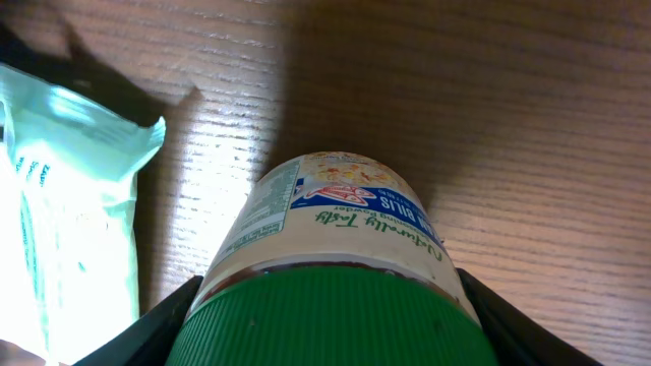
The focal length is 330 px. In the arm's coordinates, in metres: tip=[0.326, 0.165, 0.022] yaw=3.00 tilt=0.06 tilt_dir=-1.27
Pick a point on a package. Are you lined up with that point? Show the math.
Package: pixel (77, 148)
Going straight down, the gripper lands at: (324, 241)
Gap right in the picture ≈ -0.067 m
Gap up in the picture ≈ 0.042 m
Picture right, in the arm's axes = (cos(yaw), sin(yaw)) = (cos(3.00), sin(3.00)) = (-0.990, 0.141)
Picture up, in the arm's axes = (-sin(yaw), cos(yaw)) = (-0.141, -0.990)
Move = gap right * picture right + gap up * picture up = -0.067 * (-0.990, 0.141) + 0.042 * (-0.141, -0.990) = (0.060, -0.051) m
New position = tip + move = (0.326, 0.165) + (0.060, -0.051) = (0.386, 0.114) m
Length of the move = sqrt(0.060^2 + (-0.051)^2) = 0.079 m
Lined up (within 0.02 m)? 0.079 >= 0.02, so no
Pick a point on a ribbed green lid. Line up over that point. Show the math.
Ribbed green lid: pixel (310, 315)
Going straight down, the gripper lands at: (324, 241)
Gap right in the picture ≈ -0.001 m
Gap up in the picture ≈ 0.027 m, after correcting for the viewing angle (in raw pixels, the point is below the landing spot)
Picture right, in the arm's axes = (cos(yaw), sin(yaw)) = (cos(3.00), sin(3.00)) = (-0.990, 0.141)
Picture up, in the arm's axes = (-sin(yaw), cos(yaw)) = (-0.141, -0.990)
Move = gap right * picture right + gap up * picture up = -0.001 * (-0.990, 0.141) + 0.027 * (-0.141, -0.990) = (-0.003, -0.027) m
New position = tip + move = (0.326, 0.165) + (-0.003, -0.027) = (0.323, 0.138) m
Length of the move = sqrt((-0.003)^2 + (-0.027)^2) = 0.027 m
Lined up already (within 0.02 m)? 0.027 >= 0.02, so no
